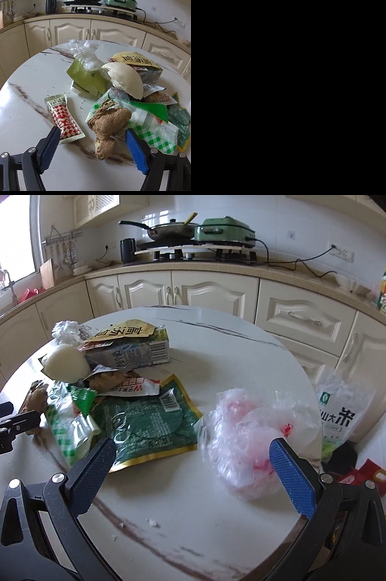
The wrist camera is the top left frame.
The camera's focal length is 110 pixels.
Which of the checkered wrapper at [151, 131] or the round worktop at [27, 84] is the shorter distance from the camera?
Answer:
The checkered wrapper.
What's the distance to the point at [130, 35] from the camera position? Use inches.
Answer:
Maybe 25.2 inches.
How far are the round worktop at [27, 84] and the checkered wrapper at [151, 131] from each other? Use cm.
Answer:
About 23.7 centimetres apart.
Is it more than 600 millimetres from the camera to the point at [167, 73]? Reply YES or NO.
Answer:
NO.
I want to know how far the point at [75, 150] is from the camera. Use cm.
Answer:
Somewhere near 12.0 centimetres.
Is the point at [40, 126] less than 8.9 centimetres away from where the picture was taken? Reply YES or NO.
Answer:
NO.
